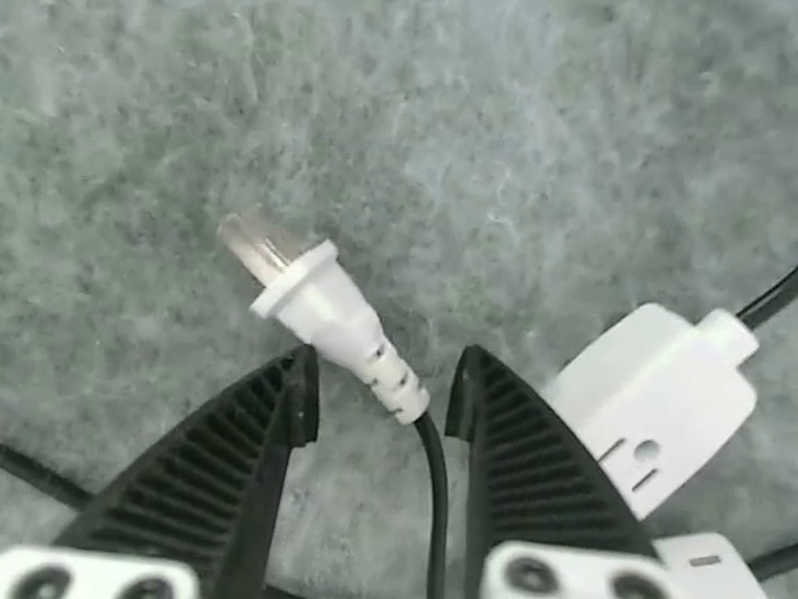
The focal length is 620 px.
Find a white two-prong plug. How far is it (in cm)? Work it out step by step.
Location: (311, 300)
Endpoints: (221, 223), (405, 361)
Size in pixels = sqrt((405 - 221)**2 + (361 - 223)**2) = 230 px
Real size ~ 4.9 cm
Distance = focal length * real size / size in pixels = 620 * 4.9 / 230 = 13.2 cm
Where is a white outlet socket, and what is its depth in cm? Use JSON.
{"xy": [653, 398], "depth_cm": 13.6}
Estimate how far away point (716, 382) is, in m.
0.137
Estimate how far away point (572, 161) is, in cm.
14.2
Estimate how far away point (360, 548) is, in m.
0.157
